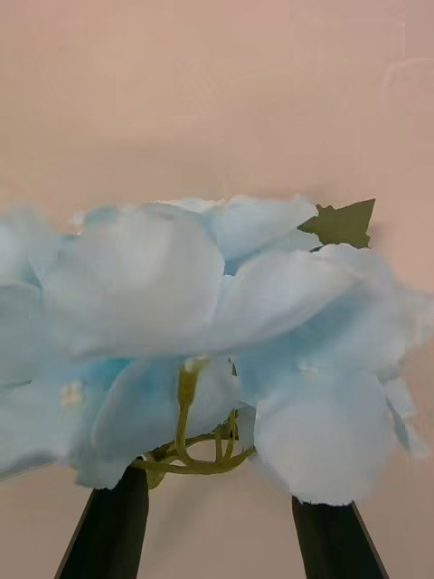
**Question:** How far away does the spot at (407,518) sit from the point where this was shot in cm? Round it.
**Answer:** 14 cm

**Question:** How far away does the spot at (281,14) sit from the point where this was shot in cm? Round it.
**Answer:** 13 cm

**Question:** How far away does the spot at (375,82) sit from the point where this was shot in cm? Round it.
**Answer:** 13 cm

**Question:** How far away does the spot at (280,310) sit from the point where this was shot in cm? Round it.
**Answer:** 8 cm

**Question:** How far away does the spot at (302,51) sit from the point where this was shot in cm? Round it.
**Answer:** 13 cm

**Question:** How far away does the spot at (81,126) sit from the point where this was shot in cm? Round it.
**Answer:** 15 cm

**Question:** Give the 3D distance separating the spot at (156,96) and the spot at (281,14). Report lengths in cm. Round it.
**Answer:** 6 cm

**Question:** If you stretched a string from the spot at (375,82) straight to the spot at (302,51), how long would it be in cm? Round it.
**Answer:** 3 cm

